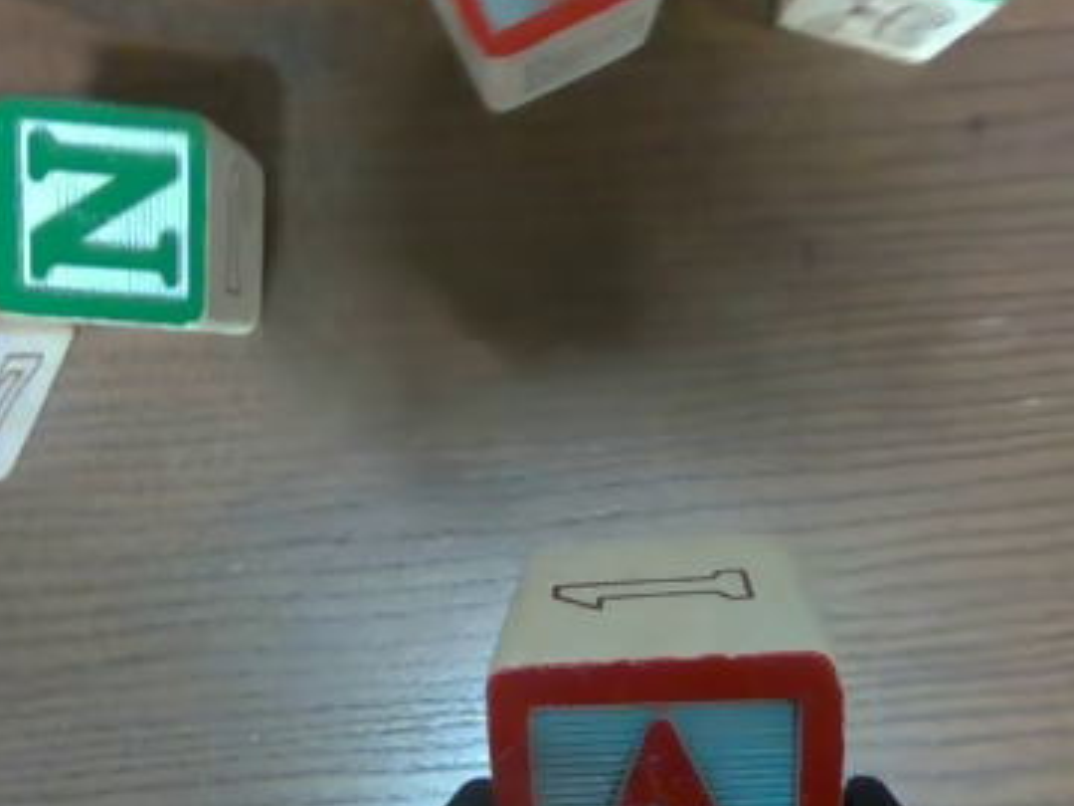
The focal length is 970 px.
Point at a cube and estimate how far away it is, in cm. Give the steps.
Pixel: (123, 183)
Edges: (116, 325), (132, 108)
Apparent span = sqrt((132 - 116)^2 + (325 - 108)^2) = 218 px
True span: about 3.0 cm
Distance = focal length * true span / apparent span = 970 * 3.0 / 218 = 13.3 cm
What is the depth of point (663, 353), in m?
0.176
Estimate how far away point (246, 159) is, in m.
0.152
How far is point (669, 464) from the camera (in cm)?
17.9
